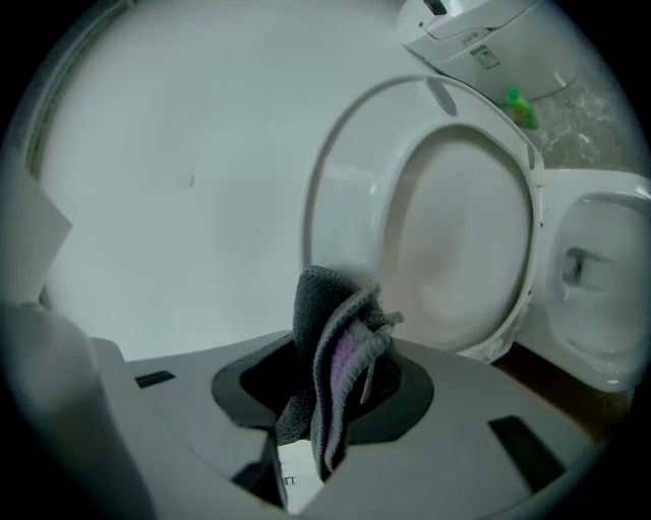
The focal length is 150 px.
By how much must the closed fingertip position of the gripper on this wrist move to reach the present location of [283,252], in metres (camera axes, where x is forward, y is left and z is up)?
(0.182, 0.076, 0.061)

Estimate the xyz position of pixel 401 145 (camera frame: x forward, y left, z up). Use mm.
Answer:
(93, -56, 83)

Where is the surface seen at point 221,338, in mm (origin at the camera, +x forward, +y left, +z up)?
(300, 252, -197)

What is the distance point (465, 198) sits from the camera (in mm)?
110

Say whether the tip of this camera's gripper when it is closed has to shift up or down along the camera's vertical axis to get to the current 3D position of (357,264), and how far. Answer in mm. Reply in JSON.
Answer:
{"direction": "up", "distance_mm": 48}

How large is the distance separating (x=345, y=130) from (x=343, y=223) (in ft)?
0.214

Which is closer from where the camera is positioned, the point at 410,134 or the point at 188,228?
the point at 410,134

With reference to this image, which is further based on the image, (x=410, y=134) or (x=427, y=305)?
(x=427, y=305)

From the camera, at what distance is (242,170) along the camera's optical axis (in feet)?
0.819

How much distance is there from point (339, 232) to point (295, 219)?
0.651 ft

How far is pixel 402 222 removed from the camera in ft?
0.344

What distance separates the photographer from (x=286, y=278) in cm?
29.8

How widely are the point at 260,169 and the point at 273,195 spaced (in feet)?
0.189

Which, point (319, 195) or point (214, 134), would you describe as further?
point (214, 134)

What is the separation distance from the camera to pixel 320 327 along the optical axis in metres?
0.087

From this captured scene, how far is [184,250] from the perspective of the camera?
0.254 meters

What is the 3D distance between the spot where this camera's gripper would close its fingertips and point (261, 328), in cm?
26.6

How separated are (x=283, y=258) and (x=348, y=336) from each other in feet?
0.783

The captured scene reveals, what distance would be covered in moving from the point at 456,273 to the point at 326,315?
0.438ft

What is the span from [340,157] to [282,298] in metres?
0.280

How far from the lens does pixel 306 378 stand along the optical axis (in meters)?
0.085

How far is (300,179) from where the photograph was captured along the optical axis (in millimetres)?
268

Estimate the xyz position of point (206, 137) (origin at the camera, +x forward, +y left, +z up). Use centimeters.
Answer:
(22.1, 24.8, 24.8)

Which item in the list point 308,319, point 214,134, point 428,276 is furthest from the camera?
point 214,134

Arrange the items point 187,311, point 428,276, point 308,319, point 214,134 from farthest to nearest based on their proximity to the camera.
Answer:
point 187,311, point 214,134, point 428,276, point 308,319

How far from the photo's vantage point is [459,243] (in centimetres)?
11.8

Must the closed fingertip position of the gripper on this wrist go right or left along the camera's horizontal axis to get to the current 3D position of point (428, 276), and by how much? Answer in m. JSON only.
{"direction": "right", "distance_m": 0.096}
